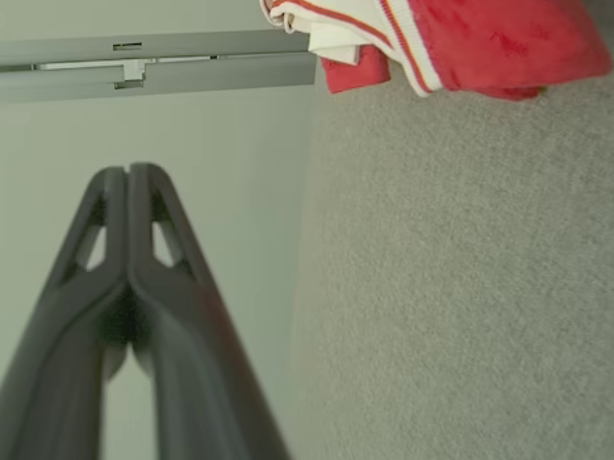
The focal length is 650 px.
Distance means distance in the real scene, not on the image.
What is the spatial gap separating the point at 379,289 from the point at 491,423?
0.077 m

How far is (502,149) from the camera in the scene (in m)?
0.213

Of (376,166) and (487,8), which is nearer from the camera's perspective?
(487,8)

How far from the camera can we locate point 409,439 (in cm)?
30.5

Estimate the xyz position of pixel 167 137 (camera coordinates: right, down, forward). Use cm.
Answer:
(-10.7, -7.2, 50.7)

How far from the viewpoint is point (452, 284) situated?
0.250 metres

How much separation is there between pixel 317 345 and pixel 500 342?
186 millimetres

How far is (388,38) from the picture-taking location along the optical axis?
19.1cm

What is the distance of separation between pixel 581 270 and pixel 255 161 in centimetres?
37.1

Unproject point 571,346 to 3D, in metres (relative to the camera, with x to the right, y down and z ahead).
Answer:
(0.067, 0.029, 0.204)

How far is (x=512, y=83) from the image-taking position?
0.537 feet

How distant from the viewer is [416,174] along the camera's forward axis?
0.261 meters

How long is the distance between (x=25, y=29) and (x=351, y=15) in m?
0.314

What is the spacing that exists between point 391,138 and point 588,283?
0.101 meters

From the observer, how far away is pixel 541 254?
0.678ft

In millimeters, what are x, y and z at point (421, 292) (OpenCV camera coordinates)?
(40, 22, 273)

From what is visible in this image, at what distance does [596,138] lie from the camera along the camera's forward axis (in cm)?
18.0

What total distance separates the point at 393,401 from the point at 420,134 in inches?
4.80

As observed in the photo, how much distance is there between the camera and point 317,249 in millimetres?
386
